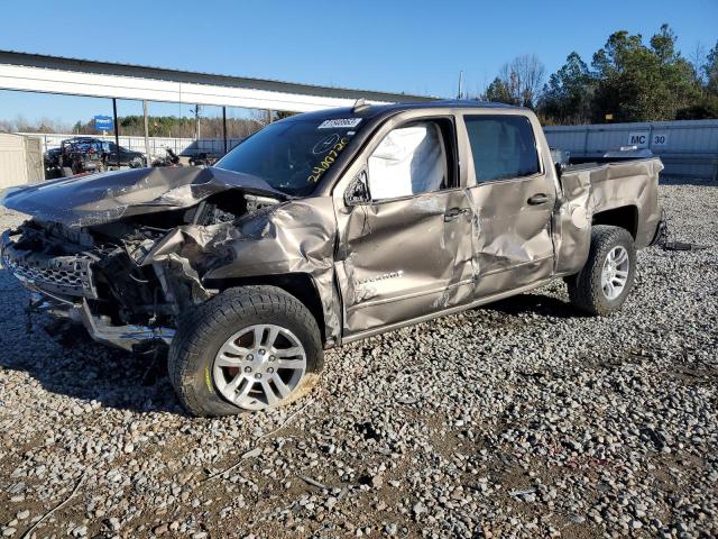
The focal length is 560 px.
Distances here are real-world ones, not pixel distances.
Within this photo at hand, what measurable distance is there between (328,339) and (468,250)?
4.18 feet

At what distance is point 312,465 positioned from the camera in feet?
9.37

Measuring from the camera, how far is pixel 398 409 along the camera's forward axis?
3443 millimetres

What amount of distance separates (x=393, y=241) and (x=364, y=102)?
1.26 m

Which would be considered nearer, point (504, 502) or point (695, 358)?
point (504, 502)

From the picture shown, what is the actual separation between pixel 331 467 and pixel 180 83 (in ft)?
71.6

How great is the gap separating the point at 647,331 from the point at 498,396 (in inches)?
82.1

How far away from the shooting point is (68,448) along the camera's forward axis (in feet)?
9.86

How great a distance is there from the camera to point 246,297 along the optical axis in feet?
10.4

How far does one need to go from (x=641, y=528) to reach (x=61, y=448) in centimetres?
290

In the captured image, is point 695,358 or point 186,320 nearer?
point 186,320

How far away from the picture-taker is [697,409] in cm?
345

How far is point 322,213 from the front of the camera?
339 cm

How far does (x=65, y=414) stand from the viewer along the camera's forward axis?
3375 millimetres

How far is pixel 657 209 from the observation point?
580cm

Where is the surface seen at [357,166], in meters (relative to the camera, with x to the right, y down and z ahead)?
(-0.01, -0.66, 3.59)

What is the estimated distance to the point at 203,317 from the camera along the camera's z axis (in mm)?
3061

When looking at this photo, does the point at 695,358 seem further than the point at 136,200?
Yes

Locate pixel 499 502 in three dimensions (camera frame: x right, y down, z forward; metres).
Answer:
(0.65, 1.07, 2.56)

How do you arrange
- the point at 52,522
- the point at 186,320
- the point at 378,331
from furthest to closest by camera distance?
the point at 378,331 → the point at 186,320 → the point at 52,522

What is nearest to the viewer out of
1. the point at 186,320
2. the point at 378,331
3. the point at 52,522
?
the point at 52,522

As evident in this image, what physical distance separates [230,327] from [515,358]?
2247mm

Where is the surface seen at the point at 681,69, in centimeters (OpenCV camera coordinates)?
(2018, -1253, 3481)
